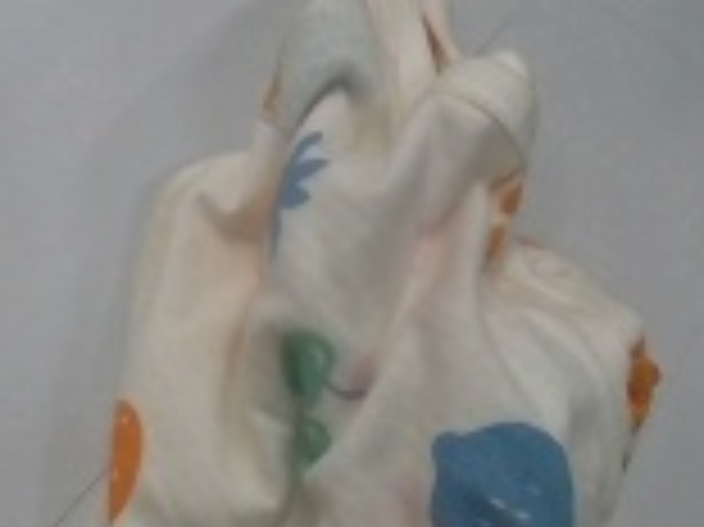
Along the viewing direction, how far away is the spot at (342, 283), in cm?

Around 18.1 centimeters

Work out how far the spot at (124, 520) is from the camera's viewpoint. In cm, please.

Around 17.8 centimeters

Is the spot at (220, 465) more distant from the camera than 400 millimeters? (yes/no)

No

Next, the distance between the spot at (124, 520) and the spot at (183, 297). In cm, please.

Around 4.7 centimeters

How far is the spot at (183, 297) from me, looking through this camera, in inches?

Around 7.9 inches

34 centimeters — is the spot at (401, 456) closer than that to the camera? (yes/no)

Yes

